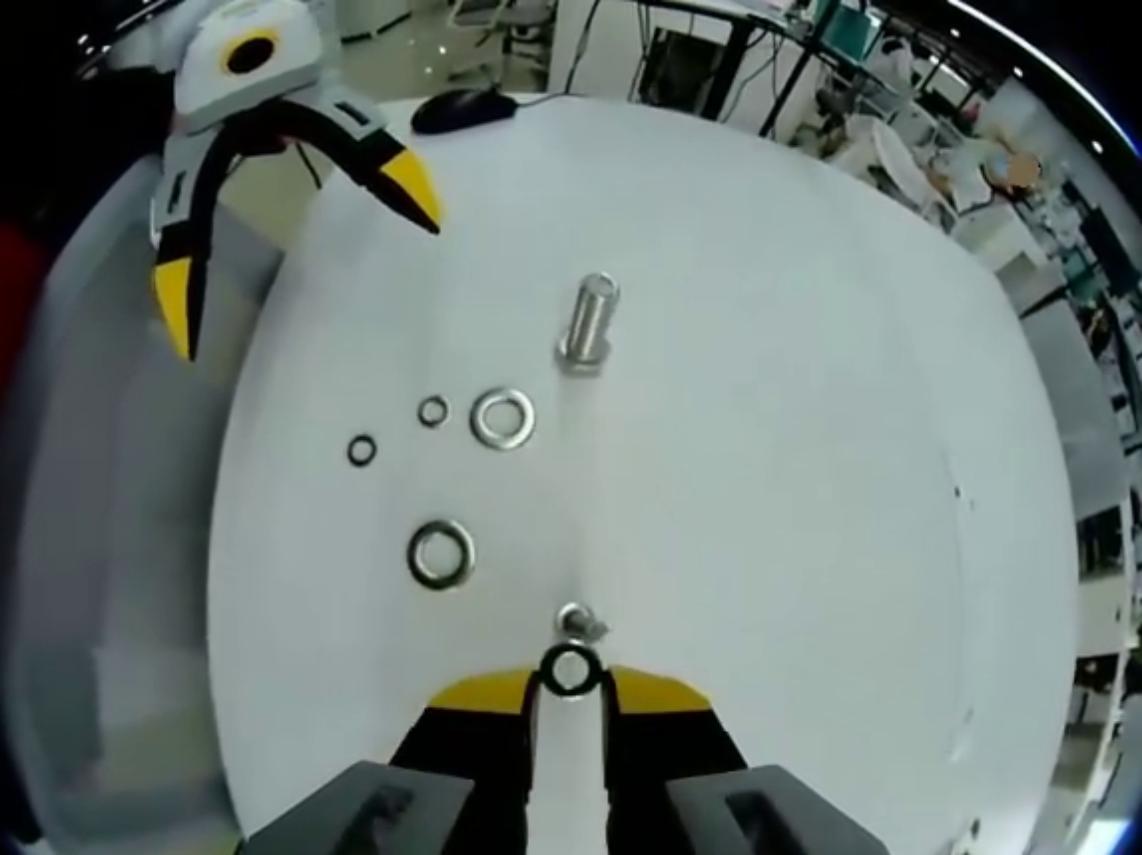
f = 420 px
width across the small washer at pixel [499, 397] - 4 centimetres
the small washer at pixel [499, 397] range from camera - 23 centimetres
